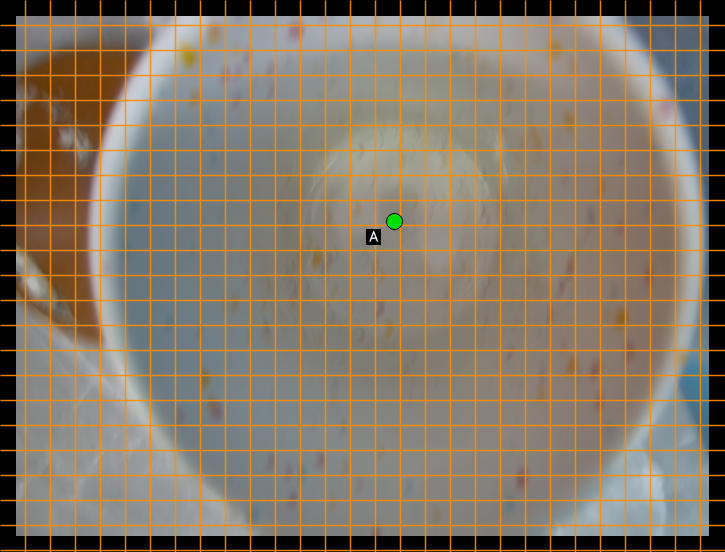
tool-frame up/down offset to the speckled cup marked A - 3.6 cm up
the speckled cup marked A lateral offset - 0.2 cm right
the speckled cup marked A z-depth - 13.8 cm
